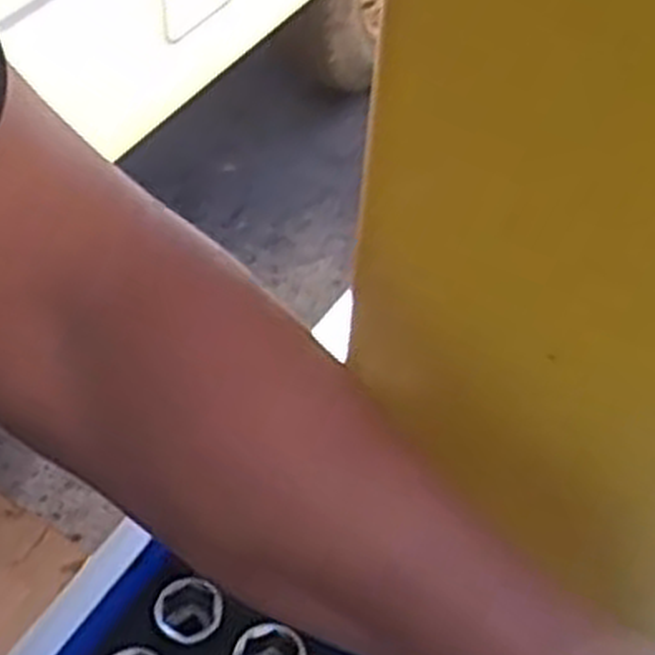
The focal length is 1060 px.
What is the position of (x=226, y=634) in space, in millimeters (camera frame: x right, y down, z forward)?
(-44, 133, 462)

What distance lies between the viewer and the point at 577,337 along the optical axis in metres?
0.412

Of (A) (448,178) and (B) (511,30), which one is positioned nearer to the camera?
(B) (511,30)

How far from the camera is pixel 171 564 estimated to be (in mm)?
480

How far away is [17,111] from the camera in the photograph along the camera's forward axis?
28.9 centimetres

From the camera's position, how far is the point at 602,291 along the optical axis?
401 millimetres

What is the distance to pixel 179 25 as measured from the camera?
146.9 cm

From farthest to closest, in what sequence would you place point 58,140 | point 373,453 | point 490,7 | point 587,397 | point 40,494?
point 40,494
point 587,397
point 490,7
point 373,453
point 58,140

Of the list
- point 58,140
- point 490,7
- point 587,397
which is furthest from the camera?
point 587,397

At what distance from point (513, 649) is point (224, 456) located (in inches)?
4.27

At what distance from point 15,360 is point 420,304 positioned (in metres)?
0.196

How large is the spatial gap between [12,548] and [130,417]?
1.290 meters

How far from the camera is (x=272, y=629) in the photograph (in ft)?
1.536

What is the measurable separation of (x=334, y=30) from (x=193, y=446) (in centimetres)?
186.3

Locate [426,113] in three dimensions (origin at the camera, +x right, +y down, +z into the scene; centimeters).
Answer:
(3.9, -8.5, 42.0)

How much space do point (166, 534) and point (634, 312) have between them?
0.189 metres

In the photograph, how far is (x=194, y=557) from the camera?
0.341 meters

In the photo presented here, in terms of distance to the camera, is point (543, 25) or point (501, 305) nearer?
point (543, 25)

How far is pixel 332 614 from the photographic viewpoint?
349 mm

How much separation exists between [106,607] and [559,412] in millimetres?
209

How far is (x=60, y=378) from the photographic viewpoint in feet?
1.002

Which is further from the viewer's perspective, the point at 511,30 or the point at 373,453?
the point at 511,30

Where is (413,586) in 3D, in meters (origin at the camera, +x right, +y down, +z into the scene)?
(0.027, 0.080, 0.329)
